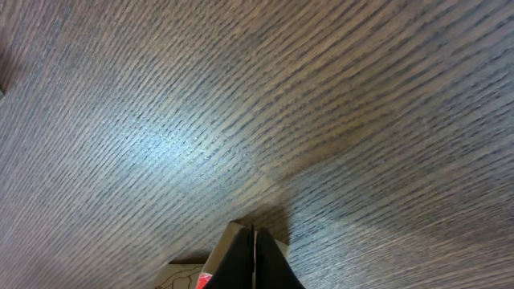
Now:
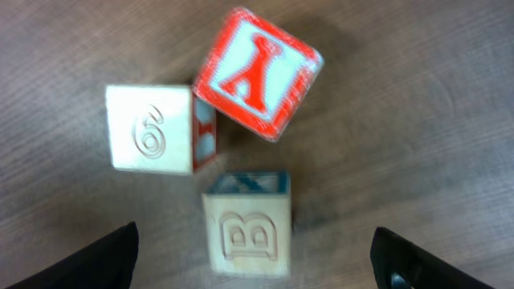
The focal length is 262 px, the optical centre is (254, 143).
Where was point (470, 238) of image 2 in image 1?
out of view
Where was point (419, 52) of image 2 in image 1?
[378, 227]
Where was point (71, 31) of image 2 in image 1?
[96, 229]
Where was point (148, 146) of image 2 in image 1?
out of view
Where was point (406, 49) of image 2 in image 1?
[366, 226]
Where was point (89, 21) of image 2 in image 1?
[106, 222]
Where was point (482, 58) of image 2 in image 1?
[441, 228]
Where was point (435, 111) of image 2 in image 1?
[407, 269]
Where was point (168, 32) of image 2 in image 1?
[164, 226]
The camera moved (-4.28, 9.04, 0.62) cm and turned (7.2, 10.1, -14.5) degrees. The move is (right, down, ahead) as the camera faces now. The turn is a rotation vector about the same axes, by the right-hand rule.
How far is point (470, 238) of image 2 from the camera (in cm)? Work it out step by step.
In image 1: out of view, so can't triangulate
Depth ≈ 10.8 cm
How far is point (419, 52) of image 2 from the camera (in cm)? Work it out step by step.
In image 1: (378, 227)
Lens distortion: small
Without the rotation = (378, 227) rotated by (-7.2, -10.1, 14.5) degrees = (303, 282)
Parallax in y = 282 - 52 = 230 px
Pixels from centre = 282 - 143 = 139 px
Depth = (focal length * move down - pixels from centre * move ahead) / parallax = (262 * 9.04 - 139 * 0.62) / 230 = (2368.48 - 86.18) / 230 = 2282.3 / 230 = 9.9 cm
